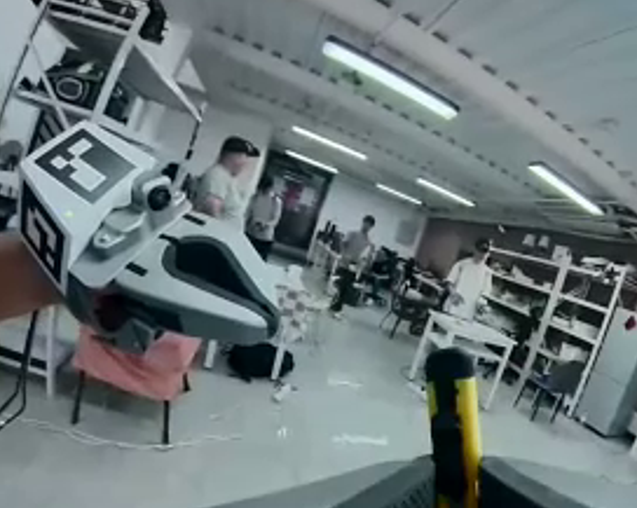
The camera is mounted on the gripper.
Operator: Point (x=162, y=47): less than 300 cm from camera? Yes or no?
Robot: No.
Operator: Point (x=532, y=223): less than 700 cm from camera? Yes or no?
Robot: Yes.
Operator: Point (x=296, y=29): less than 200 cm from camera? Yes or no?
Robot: No.
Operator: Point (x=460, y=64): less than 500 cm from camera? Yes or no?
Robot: Yes.
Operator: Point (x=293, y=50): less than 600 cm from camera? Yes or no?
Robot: Yes.
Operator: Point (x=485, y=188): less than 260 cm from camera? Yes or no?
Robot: No.
